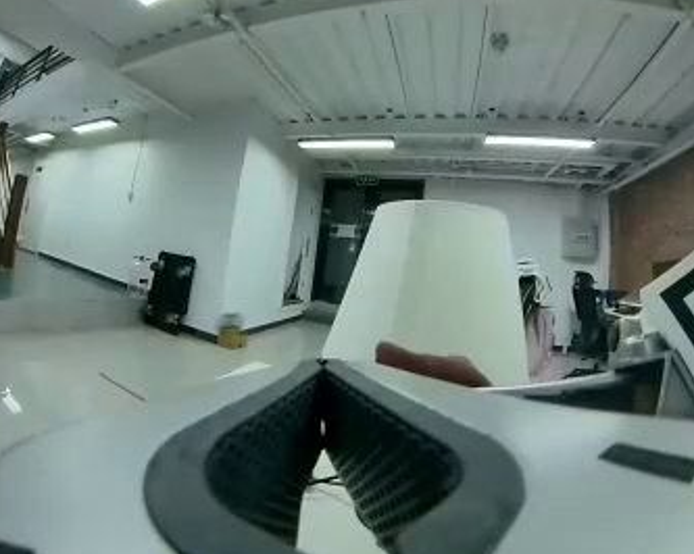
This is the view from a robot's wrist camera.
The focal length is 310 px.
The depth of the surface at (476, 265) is 0.26m.
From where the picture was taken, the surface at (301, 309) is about 4.96m away.
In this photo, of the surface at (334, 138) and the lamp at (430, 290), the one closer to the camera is the lamp at (430, 290).
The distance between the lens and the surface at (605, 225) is 3.95m.
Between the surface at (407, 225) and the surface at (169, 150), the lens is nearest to the surface at (407, 225).
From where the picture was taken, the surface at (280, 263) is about 4.21m away.
